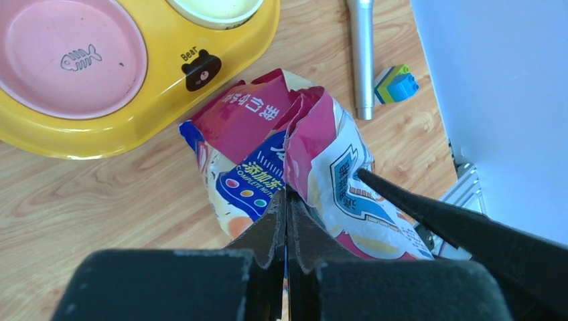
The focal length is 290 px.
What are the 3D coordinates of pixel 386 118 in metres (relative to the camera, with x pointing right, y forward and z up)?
(0.179, 0.534, 0.084)

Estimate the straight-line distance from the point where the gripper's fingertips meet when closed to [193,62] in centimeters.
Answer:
24.0

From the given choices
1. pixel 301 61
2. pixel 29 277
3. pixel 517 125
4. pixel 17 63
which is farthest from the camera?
pixel 517 125

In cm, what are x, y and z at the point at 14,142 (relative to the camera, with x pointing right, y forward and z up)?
(-27.2, 28.3, 2.0)

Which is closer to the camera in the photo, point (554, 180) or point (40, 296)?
point (40, 296)

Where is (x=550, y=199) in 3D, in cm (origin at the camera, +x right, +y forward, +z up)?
(54.9, 60.0, -7.6)

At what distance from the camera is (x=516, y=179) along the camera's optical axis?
0.633 meters

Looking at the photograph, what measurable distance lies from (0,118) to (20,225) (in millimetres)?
111

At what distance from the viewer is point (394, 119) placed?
1.792 ft

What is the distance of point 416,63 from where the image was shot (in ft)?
1.851

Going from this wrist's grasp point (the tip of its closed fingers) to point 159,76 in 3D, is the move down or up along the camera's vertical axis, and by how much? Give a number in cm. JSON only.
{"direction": "up", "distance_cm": 11.0}

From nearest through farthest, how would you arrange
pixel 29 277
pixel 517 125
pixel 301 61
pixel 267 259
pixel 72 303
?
1. pixel 72 303
2. pixel 267 259
3. pixel 29 277
4. pixel 301 61
5. pixel 517 125

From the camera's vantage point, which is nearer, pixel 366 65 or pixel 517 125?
pixel 366 65

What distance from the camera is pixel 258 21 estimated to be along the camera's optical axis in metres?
0.356

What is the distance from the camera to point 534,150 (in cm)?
57.4

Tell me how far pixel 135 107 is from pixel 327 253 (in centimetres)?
29.3

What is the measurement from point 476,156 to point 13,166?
0.820 metres

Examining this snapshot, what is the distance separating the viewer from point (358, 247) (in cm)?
19.6

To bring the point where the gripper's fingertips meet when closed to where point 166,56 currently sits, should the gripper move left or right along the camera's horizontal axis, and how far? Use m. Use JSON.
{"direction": "left", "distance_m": 0.130}

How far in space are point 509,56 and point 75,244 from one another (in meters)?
0.730

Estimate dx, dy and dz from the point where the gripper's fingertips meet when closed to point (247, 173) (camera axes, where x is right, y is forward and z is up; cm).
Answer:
(-3.1, 7.3, 1.0)

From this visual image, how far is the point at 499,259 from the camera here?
10.4 centimetres

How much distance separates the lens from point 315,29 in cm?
44.5

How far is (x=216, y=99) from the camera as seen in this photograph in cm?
36.8

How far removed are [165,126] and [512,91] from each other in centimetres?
61.9

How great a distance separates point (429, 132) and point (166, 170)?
509 millimetres
